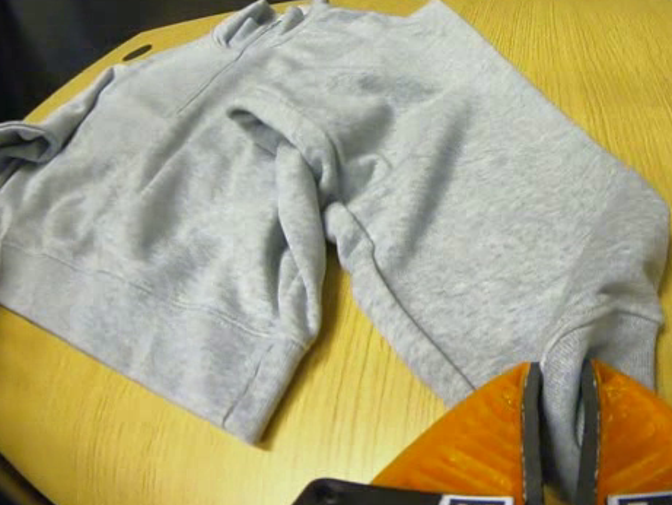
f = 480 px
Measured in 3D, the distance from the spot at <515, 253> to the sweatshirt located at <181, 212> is 219 mm.
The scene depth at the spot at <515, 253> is 201 mm.
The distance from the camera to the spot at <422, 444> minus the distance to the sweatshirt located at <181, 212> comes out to -204 mm.
